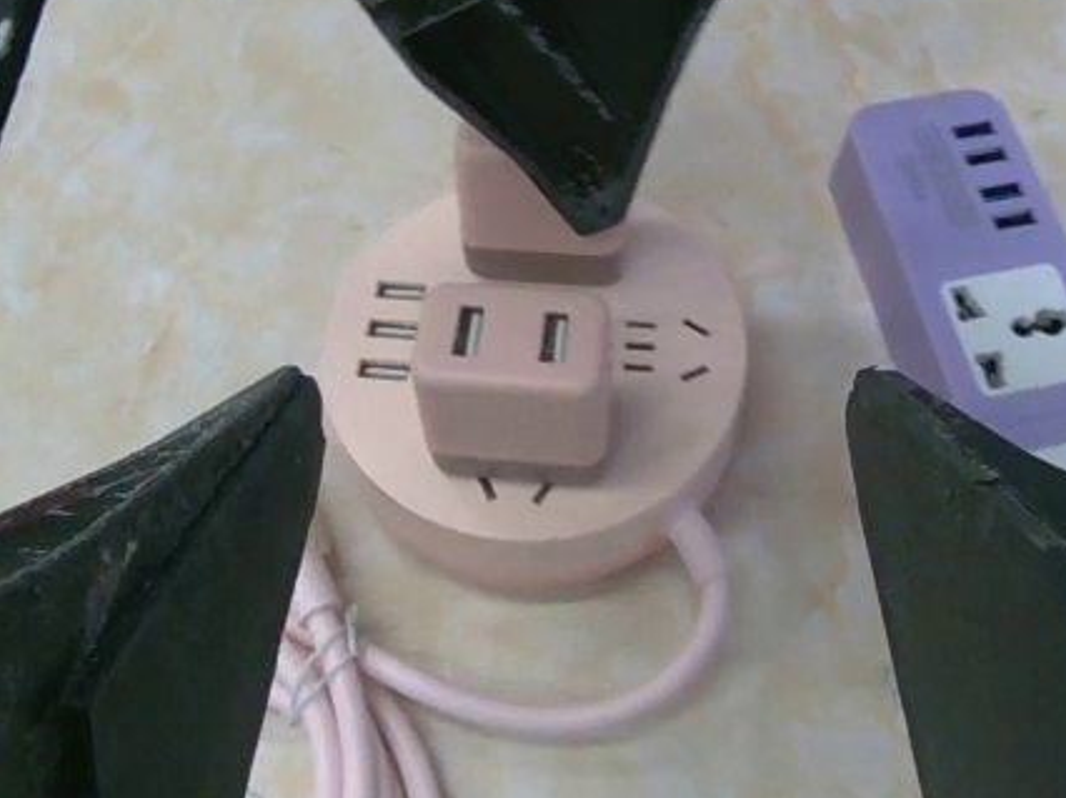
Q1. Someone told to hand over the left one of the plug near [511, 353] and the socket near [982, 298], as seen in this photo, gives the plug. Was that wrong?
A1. no

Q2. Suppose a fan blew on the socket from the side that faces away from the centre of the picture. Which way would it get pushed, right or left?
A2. left

